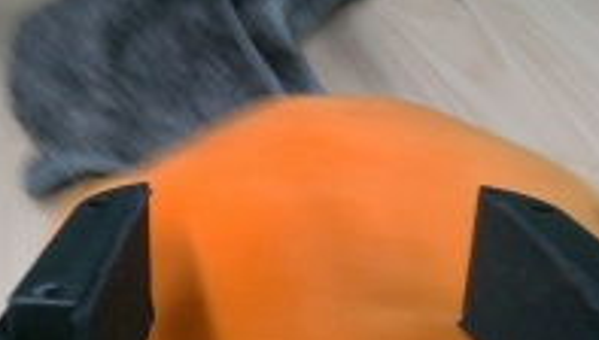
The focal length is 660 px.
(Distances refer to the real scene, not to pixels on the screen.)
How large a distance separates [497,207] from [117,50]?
0.775 ft

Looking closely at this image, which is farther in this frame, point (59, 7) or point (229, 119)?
point (59, 7)

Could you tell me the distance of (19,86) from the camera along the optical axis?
11.68 inches

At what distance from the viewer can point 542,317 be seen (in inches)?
3.27

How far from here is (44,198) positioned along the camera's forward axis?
27.4cm

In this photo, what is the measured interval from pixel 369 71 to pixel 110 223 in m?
0.254

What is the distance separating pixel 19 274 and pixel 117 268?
0.189 m

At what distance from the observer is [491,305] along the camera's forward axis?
0.097 m

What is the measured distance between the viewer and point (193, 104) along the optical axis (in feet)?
0.946

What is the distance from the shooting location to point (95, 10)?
11.98 inches

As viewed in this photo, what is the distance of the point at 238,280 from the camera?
120 millimetres

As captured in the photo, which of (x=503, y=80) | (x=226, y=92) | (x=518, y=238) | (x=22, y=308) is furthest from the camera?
(x=503, y=80)

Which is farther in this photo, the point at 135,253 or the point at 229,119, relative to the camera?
the point at 229,119

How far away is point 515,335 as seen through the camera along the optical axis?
0.296 feet

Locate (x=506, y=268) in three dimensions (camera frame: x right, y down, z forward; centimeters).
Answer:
(2.8, 1.4, 9.3)

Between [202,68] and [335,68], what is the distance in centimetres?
7.4

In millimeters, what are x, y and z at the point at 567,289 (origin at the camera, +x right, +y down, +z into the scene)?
(30, 14, 77)
